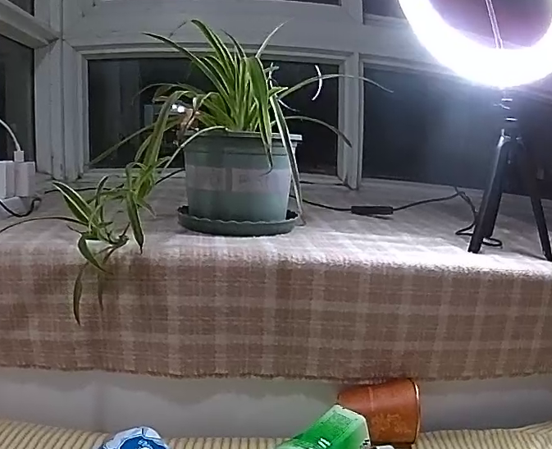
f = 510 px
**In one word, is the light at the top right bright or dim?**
Bright

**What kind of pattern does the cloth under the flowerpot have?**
A plaid check pattern

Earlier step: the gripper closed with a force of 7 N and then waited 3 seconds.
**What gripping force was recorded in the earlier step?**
7 N

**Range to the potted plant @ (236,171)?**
57.3 centimetres

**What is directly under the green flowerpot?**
A green saucer is directly under the flowerpot.

